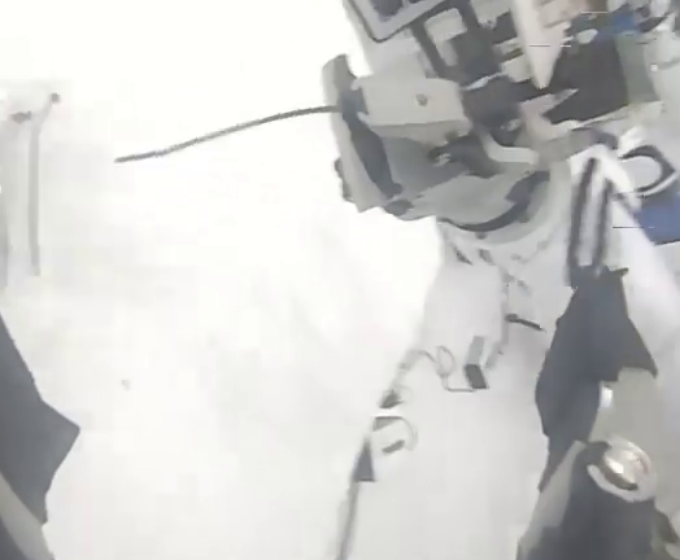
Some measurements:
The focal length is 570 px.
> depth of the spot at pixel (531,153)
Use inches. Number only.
9.8
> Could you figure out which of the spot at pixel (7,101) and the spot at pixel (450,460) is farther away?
spot at pixel (450,460)
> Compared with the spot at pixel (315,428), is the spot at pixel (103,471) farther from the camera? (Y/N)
N
